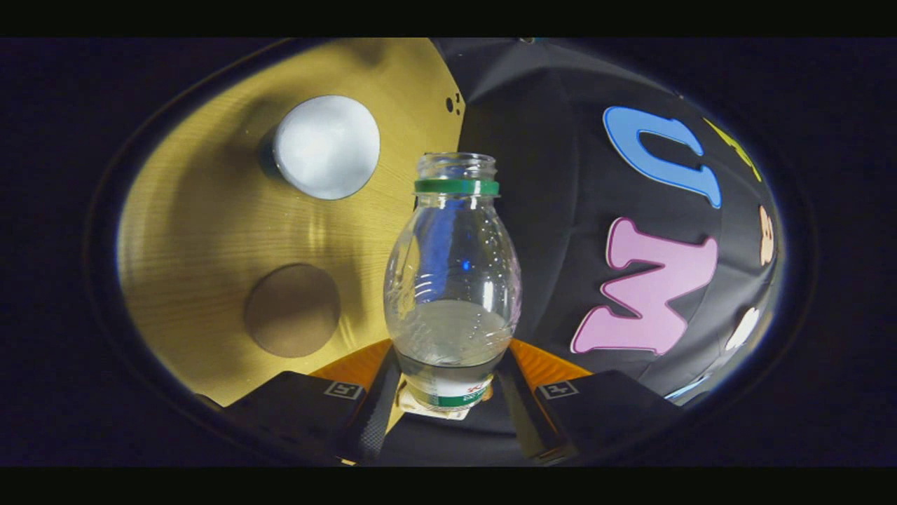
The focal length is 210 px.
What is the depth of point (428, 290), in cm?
9.0
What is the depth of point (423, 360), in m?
0.10
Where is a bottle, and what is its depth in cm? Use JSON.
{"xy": [453, 267], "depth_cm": 8.8}
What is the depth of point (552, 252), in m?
0.40
